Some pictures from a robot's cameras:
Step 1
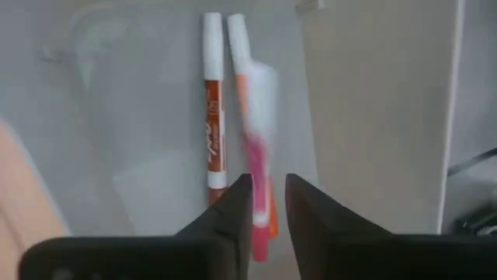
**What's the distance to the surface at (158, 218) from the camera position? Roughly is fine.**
Depth: 14cm.

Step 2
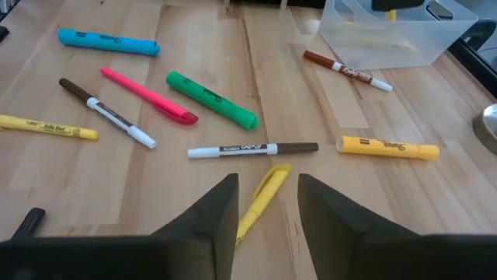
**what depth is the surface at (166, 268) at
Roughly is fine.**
4cm from the camera.

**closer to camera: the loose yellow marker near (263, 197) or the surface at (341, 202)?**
The nearer one is the surface at (341, 202).

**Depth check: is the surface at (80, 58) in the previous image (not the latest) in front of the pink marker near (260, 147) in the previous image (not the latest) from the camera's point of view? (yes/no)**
Yes.

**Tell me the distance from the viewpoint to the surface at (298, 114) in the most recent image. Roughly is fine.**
Around 31cm.

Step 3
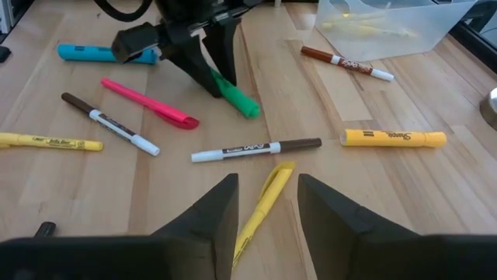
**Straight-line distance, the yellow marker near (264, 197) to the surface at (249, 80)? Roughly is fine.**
approx 17cm

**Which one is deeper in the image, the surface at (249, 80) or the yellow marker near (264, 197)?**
The surface at (249, 80) is more distant.

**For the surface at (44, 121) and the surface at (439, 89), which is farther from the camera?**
The surface at (439, 89), it's more distant.

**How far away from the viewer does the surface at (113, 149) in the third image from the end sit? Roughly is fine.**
Somewhere near 13cm.

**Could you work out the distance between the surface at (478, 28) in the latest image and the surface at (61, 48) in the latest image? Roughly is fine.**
That's roughly 71cm.

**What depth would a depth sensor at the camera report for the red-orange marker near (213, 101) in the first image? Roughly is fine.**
Approximately 13cm.

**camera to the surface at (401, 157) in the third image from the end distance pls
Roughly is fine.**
I'd say 12cm.

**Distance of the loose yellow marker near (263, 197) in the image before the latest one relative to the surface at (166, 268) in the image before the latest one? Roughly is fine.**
About 19cm, straight-line.

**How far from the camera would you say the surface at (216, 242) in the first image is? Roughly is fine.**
Roughly 4cm.

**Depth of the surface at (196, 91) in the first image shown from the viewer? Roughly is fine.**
The camera is 14cm from the surface at (196, 91) in the first image shown.

